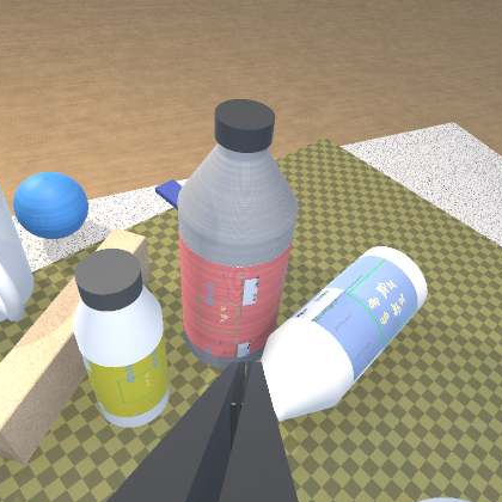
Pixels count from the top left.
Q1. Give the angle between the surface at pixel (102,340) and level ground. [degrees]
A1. 68

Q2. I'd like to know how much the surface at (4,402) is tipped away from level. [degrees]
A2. 0

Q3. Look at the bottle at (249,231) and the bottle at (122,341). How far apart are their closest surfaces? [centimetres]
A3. 2.5

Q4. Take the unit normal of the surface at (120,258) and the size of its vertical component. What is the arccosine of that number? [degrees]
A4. 0

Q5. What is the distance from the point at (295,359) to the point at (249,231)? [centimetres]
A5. 9.0

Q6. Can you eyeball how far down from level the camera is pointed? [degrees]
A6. 45

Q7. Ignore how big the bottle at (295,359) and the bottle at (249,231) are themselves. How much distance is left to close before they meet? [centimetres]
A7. 0.5

